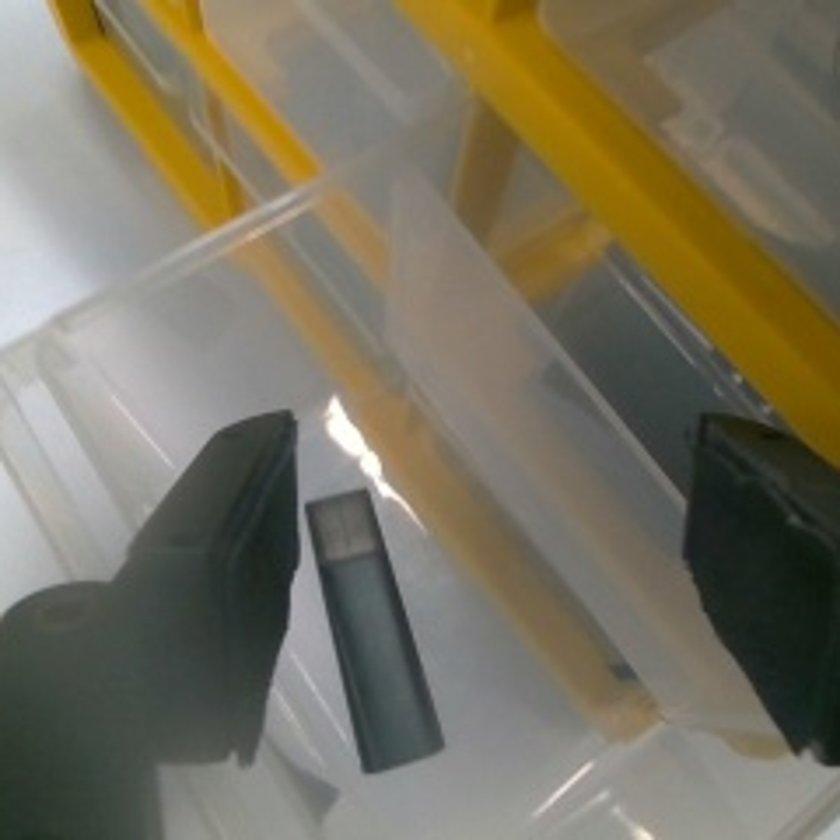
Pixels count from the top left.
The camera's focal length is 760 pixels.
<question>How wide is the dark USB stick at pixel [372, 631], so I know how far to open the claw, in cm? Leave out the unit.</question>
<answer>1.7</answer>
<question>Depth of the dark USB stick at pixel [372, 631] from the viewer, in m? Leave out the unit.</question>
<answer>0.167</answer>
